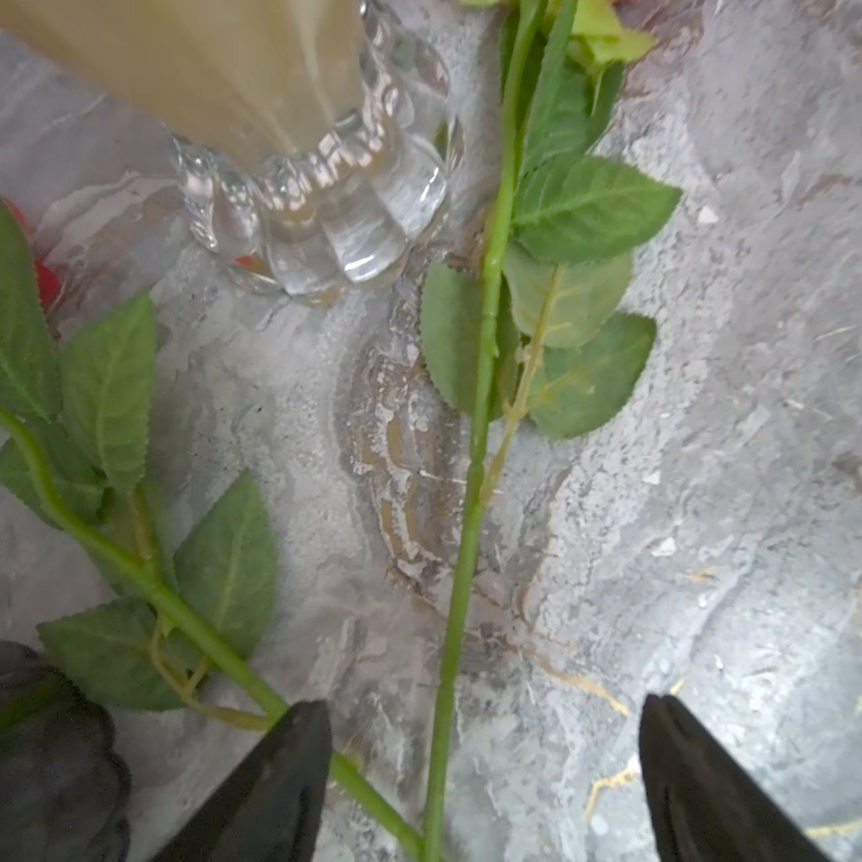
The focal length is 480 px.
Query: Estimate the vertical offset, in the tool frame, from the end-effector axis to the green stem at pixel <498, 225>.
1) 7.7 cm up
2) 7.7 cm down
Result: 1
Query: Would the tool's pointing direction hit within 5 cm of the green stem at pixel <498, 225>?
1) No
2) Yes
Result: 1
